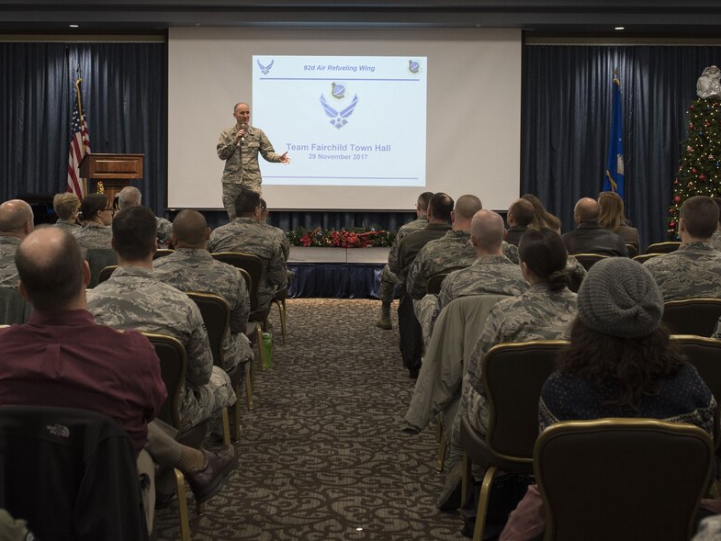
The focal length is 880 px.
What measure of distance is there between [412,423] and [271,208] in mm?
7896

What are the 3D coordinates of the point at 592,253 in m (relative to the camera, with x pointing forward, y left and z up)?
(6.18, -1.63, 0.12)

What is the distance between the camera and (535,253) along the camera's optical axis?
2.98 metres

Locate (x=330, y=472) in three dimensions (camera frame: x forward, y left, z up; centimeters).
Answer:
(405, 14, -93)

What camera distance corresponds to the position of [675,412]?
6.77 ft

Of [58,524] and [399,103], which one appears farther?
[399,103]

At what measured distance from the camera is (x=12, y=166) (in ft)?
40.4

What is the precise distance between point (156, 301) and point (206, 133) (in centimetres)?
869

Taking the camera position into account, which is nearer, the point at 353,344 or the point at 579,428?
the point at 579,428

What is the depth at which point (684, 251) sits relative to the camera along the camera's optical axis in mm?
4289

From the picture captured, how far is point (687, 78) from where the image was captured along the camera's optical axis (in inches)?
471

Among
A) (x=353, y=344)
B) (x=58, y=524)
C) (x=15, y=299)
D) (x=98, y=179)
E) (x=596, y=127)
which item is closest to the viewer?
(x=58, y=524)

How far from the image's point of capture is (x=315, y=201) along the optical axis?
11.3 metres

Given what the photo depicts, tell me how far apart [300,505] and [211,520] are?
37cm

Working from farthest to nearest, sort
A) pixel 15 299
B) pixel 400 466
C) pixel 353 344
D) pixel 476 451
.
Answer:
pixel 353 344 → pixel 400 466 → pixel 15 299 → pixel 476 451

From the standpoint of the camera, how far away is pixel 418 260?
5.38 meters

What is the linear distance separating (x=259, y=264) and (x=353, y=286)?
16.3 ft

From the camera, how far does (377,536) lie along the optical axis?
10.7 feet

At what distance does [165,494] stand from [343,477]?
1035mm

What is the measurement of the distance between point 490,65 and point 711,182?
323 cm

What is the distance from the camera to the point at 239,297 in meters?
4.32

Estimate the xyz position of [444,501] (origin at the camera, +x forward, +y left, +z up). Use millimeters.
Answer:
(3574, -339, -936)

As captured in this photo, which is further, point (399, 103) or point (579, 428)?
point (399, 103)
